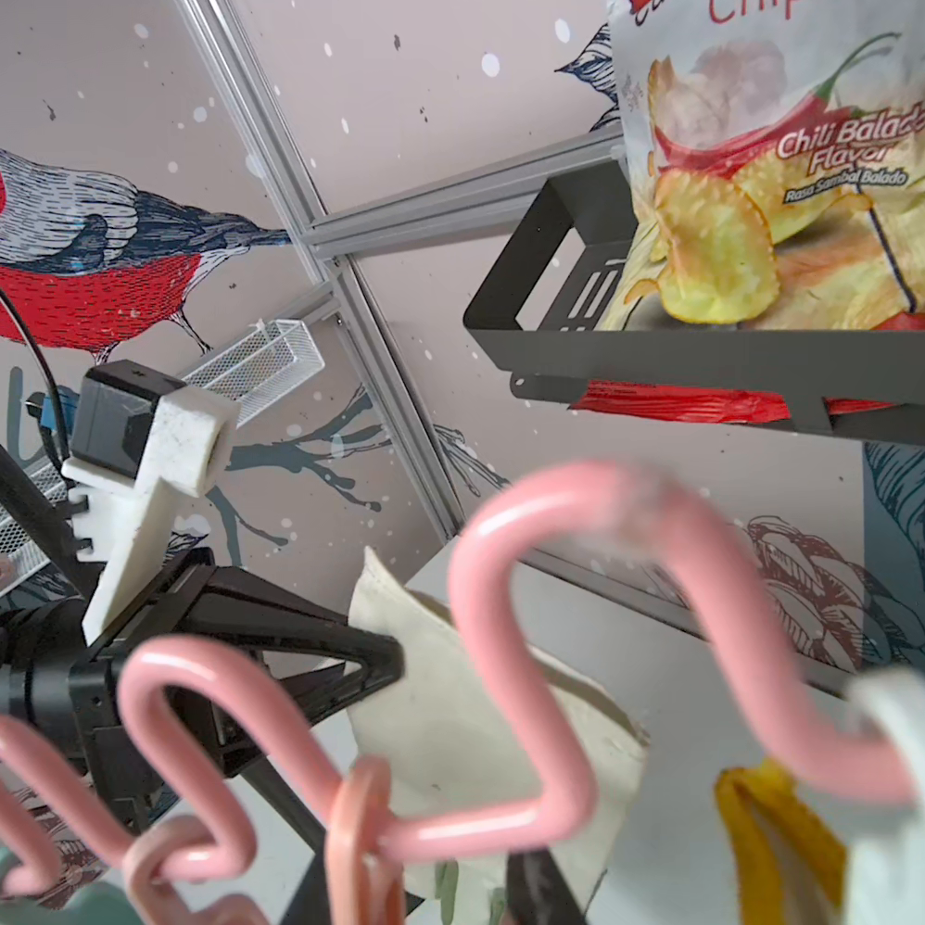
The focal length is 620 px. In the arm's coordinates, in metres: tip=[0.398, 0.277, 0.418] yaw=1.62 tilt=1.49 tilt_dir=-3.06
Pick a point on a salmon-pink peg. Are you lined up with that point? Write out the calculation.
Salmon-pink peg: pixel (370, 875)
Spot straight below the gripper: (429, 855)
Offset right in the picture ≈ -0.002 m
Offset up in the picture ≈ -0.010 m
Picture right, in the arm's axes = (cos(yaw), sin(yaw)) = (cos(1.62), sin(1.62)) = (-0.049, 0.999)
Picture up, in the arm's axes = (-sin(yaw), cos(yaw)) = (-0.999, -0.049)
Move = offset right × picture right + offset up × picture up = -0.002 × (-0.049, 0.999) + (-0.010) × (-0.999, -0.049) = (0.010, -0.002) m
New position = tip + move = (0.398, 0.277) + (0.010, -0.002) = (0.408, 0.275) m
Length of the move = √(0.010² + (-0.002)²) = 0.010 m
Lined up (within 0.02 m)? 0.010 < 0.02, so yes
